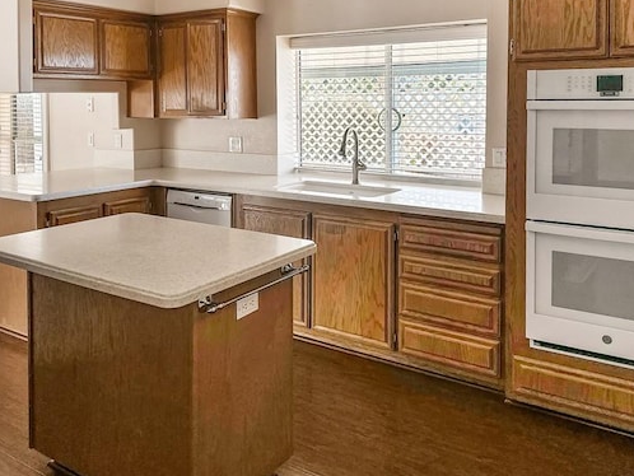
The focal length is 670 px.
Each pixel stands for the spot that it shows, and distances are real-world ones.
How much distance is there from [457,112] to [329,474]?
93.0 inches

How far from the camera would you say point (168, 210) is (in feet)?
14.9

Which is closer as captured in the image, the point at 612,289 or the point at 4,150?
the point at 612,289

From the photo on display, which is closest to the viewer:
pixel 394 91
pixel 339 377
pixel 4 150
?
pixel 339 377

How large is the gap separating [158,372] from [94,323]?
1.07 feet

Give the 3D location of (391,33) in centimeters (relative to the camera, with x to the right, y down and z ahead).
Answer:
(47, -129, 417)

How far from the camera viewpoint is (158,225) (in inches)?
113

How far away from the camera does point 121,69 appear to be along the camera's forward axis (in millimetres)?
4589

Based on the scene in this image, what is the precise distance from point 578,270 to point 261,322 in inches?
56.7

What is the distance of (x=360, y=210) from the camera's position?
362 centimetres

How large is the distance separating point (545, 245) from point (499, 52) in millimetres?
1290

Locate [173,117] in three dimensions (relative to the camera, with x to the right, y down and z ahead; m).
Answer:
(-1.04, -0.88, 4.83)

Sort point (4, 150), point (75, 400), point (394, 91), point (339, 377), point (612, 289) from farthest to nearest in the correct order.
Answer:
1. point (4, 150)
2. point (394, 91)
3. point (339, 377)
4. point (612, 289)
5. point (75, 400)

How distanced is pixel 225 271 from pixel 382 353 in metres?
1.79

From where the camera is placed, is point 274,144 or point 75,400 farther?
point 274,144

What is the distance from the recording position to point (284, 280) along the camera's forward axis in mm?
2393

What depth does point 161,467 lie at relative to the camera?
2.16m

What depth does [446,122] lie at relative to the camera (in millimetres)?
4121

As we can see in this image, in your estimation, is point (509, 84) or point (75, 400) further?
point (509, 84)

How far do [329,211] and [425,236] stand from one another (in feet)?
1.98

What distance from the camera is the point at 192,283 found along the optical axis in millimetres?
1977

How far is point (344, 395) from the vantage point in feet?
10.8

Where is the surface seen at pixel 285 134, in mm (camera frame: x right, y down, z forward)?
(-223, -743, 4763)
